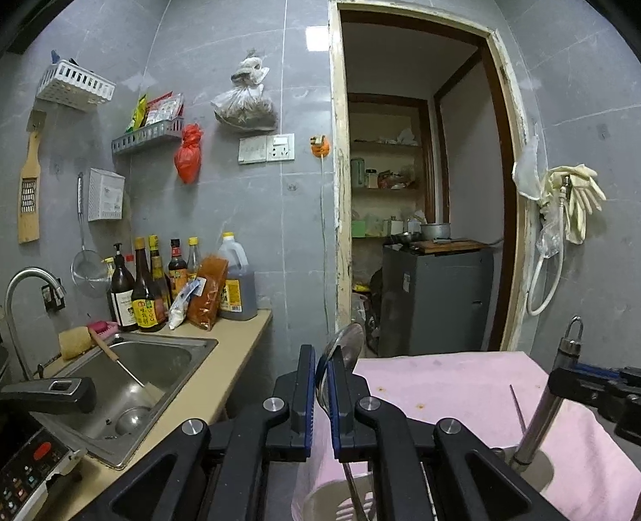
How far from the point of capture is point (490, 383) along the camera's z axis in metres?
0.37

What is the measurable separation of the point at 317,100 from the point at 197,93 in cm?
41.9

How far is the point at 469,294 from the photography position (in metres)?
1.17

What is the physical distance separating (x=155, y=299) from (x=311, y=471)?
1.982 ft

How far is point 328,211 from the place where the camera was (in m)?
0.77

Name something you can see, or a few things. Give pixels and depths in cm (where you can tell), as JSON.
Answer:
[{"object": "metal spoon", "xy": [352, 340], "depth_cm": 12.4}, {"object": "white slotted holder", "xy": [323, 513]}]

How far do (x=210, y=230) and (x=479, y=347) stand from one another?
142.5cm

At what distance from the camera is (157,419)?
0.952ft

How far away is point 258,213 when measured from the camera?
2.505 feet

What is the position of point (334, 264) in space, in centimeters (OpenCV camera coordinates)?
(4.3, 1.1, 79.1)

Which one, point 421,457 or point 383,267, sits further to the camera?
point 383,267

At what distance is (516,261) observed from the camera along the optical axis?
81.1 centimetres

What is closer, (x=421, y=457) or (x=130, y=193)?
(x=421, y=457)

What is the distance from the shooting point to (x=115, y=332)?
57.1 cm

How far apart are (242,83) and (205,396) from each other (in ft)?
2.64

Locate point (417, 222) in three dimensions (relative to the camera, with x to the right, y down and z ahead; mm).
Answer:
(684, -277, 1768)

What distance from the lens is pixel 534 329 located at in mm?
787
